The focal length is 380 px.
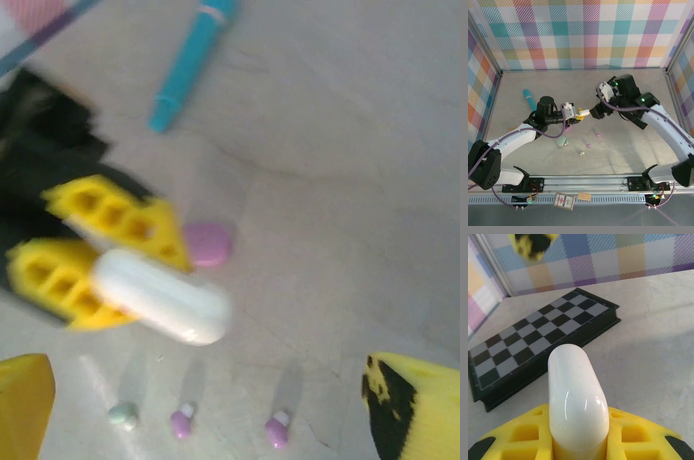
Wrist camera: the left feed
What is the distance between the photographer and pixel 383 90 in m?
0.429

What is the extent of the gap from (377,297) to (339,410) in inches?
4.03

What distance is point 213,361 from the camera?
1.137 feet

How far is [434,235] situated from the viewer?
14.10 inches

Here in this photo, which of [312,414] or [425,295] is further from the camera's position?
[425,295]

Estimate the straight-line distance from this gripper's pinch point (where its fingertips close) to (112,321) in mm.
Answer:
80

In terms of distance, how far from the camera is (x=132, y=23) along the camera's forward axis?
21.73 inches

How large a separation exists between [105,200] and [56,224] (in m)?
0.047

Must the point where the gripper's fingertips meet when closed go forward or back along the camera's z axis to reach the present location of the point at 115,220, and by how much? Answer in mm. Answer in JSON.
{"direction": "forward", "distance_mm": 61}

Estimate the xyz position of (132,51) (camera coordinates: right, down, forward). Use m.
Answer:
(-0.139, -0.256, 0.528)

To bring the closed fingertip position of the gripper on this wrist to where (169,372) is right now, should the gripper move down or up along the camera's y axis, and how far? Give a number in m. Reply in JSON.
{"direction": "down", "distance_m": 0.098}

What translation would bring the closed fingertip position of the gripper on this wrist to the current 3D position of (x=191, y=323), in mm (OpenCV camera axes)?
(-9, 0, 48)

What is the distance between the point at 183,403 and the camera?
1.105 feet

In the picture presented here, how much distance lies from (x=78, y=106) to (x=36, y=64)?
0.498m

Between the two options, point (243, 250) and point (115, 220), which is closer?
point (115, 220)

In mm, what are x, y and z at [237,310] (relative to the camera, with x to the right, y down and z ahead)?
(6, 77, 361)

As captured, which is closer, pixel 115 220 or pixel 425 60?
pixel 115 220

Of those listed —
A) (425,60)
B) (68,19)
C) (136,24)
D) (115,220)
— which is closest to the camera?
(115,220)

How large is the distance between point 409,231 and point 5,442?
364 mm

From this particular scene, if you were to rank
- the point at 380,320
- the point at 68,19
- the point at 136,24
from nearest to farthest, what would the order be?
the point at 380,320
the point at 136,24
the point at 68,19

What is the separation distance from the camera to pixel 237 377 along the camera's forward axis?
1.109 feet

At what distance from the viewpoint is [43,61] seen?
0.559 meters

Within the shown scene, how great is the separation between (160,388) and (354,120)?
1.118ft

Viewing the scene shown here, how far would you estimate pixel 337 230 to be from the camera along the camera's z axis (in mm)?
375

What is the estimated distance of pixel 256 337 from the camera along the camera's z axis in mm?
349

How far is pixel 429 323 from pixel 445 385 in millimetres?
291

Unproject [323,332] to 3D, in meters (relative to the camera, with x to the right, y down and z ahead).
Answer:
(0.083, 0.091, 0.341)
